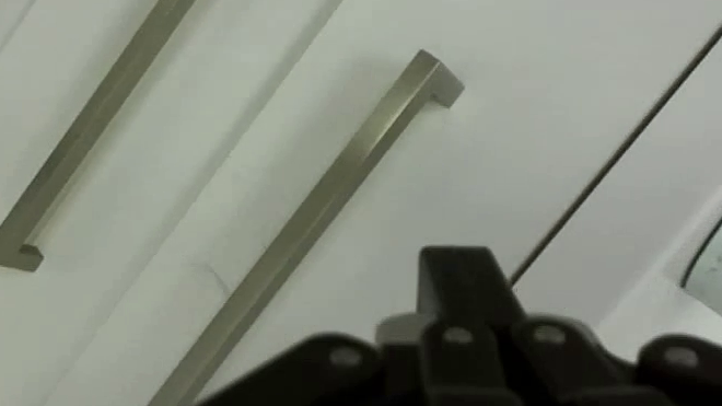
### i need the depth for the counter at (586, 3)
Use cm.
The camera sees the counter at (586, 3) at a depth of 34.8 centimetres.

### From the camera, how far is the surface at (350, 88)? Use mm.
The surface at (350, 88) sits 391 millimetres from the camera.

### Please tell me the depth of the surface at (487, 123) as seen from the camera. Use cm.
The camera is separated from the surface at (487, 123) by 35.8 centimetres.

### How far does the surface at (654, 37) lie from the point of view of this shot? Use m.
In camera coordinates, the surface at (654, 37) has a depth of 0.333 metres.

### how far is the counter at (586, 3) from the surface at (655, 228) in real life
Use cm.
The counter at (586, 3) lies at a distance from the surface at (655, 228) of about 10.2 centimetres.

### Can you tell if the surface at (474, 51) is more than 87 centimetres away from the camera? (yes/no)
No.

